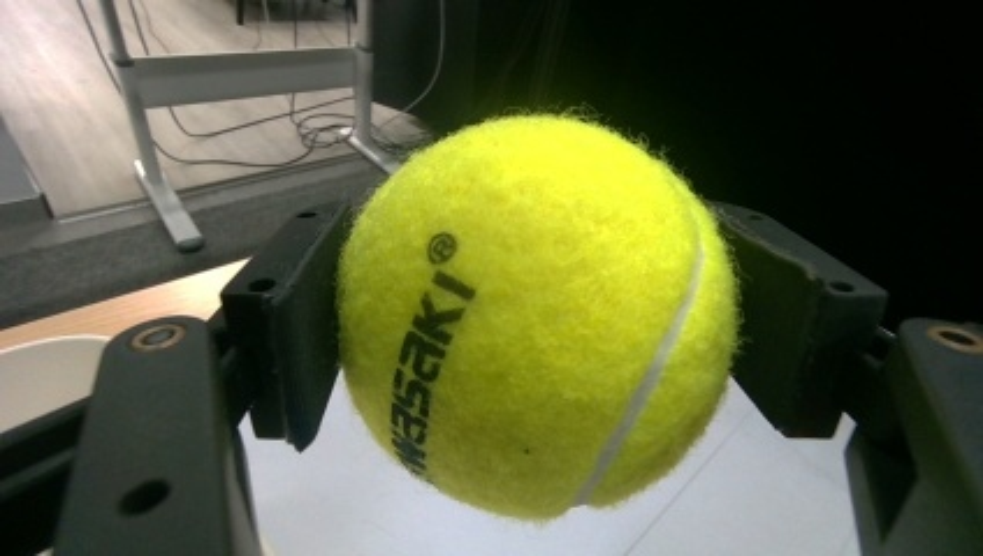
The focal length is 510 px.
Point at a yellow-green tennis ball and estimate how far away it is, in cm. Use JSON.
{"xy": [536, 300], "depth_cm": 6.9}
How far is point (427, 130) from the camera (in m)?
2.372
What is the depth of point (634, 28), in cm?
142.3
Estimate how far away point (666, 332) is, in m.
0.071
